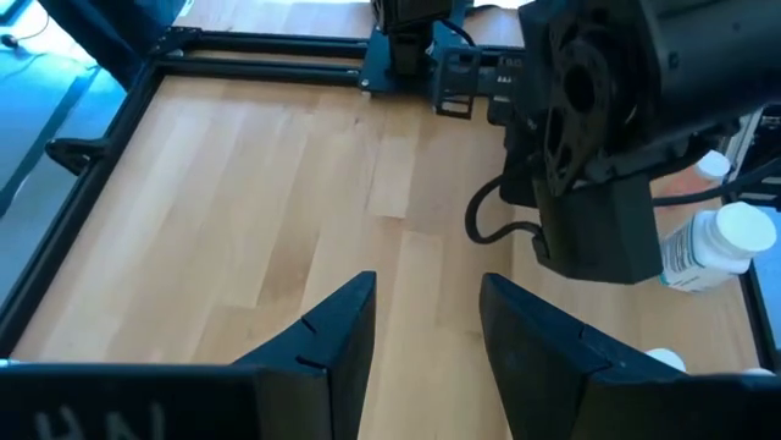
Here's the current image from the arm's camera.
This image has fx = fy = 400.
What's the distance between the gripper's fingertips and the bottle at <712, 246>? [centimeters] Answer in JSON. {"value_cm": 29.7}
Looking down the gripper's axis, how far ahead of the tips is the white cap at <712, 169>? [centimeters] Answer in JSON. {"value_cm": 23.4}
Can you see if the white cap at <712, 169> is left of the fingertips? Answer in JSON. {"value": false}
